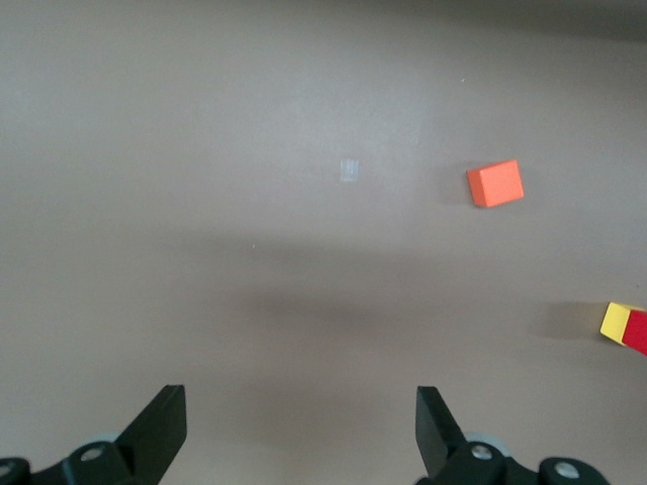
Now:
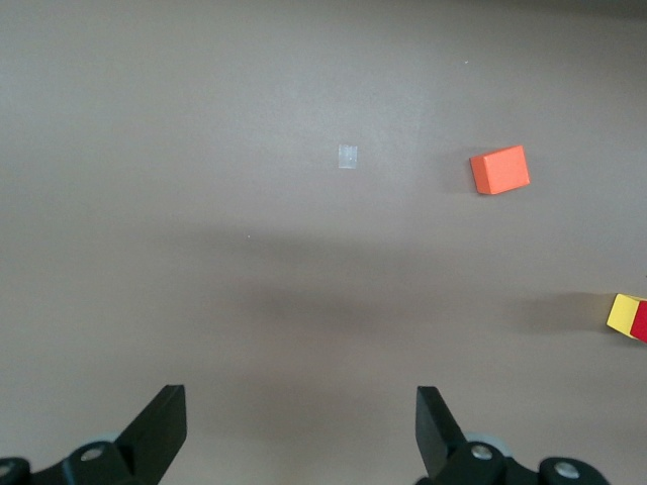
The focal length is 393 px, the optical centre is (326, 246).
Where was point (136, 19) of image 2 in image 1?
[148, 39]
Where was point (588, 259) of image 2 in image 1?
[582, 268]
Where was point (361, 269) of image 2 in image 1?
[362, 277]
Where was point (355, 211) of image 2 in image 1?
[356, 222]
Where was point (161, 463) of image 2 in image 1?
on the gripper
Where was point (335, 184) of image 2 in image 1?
[337, 196]
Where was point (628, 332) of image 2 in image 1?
[620, 340]
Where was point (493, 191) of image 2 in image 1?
[489, 203]
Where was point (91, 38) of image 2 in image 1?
[105, 57]
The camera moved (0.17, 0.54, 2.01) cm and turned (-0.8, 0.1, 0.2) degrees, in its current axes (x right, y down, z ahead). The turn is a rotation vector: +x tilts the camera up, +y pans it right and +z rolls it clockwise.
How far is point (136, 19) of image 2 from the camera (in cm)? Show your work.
Same point in image 1: (148, 39)
Lens distortion: small
Corrected for the turn = (148, 39) rotated by (0.8, -0.1, -0.2) degrees = (145, 32)
Parallax in y = 32 - 19 = 13 px
Pixels from centre = 32 - 246 = -214 px
Depth = (focal length * move down - pixels from centre * move ahead) / parallax = (393 * 0.54 - (-214) * 2.01) / 13 = (212.22 - (-430.14)) / 13 = 642.36 / 13 = 49.4 cm
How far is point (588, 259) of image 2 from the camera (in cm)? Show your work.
Same point in image 1: (582, 268)
Lens distortion: small
Corrected for the turn = (582, 268) rotated by (0.8, -0.1, -0.2) degrees = (581, 262)
Parallax in x = 581 - 588 = -7 px, too small to triangulate
Depth by eye ~ 54.4 cm
